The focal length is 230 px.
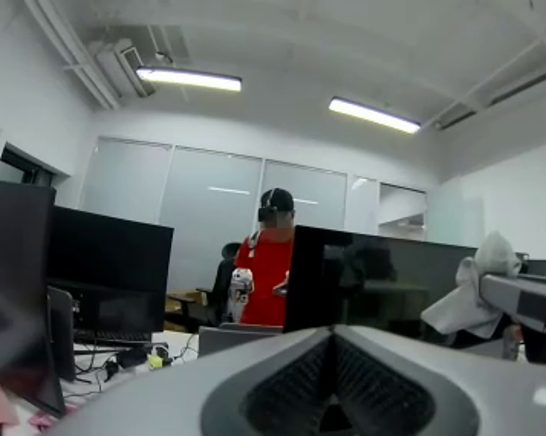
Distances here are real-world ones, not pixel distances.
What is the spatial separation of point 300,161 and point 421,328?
9.388 ft

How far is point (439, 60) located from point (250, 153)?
272.5cm

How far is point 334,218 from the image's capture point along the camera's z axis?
9.705 feet

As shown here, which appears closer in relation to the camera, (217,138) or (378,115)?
(378,115)

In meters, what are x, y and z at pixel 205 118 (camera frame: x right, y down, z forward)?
(-0.941, -1.328, 3.010)

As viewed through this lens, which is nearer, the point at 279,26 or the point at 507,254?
the point at 507,254

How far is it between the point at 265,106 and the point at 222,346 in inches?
126.74

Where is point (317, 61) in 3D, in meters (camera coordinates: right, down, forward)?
(0.510, -2.082, 2.674)

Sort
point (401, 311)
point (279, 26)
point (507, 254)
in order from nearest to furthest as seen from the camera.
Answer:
point (507, 254)
point (401, 311)
point (279, 26)

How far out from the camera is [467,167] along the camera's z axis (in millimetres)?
2679

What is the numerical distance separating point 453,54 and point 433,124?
5.348 ft

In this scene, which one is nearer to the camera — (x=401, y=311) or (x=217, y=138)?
(x=401, y=311)

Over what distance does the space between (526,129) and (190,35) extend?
14.586ft

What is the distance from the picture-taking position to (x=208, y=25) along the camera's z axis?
6.958 feet

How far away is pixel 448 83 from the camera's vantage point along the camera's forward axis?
2230 millimetres

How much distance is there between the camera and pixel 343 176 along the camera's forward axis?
10.022 ft

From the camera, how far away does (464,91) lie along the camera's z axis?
7.308 ft

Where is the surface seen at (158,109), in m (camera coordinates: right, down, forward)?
(-1.631, -1.473, 2.978)

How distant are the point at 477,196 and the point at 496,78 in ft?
5.512

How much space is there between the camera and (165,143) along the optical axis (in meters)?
2.918

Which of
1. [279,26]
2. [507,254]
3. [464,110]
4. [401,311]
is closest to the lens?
[507,254]

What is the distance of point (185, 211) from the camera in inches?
111.20

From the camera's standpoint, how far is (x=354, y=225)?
2964 mm
